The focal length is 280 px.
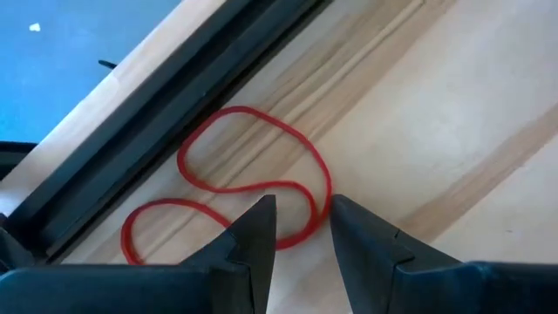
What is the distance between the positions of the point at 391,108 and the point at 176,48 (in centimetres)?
8.4

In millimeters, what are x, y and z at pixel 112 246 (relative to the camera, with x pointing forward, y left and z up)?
(119, 72, -37)

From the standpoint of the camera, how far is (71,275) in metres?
0.03

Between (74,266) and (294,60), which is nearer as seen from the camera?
(74,266)

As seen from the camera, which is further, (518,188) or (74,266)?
(518,188)

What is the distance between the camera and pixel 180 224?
0.12 m

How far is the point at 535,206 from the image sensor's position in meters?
0.10

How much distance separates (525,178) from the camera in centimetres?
10.3

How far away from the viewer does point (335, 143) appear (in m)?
0.11

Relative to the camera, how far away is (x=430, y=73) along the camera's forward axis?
0.11m

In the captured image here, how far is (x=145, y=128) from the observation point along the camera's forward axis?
10.1 cm

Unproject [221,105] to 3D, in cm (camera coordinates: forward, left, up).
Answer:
(11.2, 2.4, 2.2)

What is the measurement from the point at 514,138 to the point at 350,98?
0.06 metres

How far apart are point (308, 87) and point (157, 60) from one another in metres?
0.06

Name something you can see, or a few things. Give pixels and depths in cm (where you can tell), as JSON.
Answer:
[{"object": "black frame rail", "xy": [157, 113], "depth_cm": 10.0}, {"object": "loose red band", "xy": [253, 188]}]

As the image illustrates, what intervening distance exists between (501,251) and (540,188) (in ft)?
0.09

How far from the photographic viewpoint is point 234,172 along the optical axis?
4.47 inches
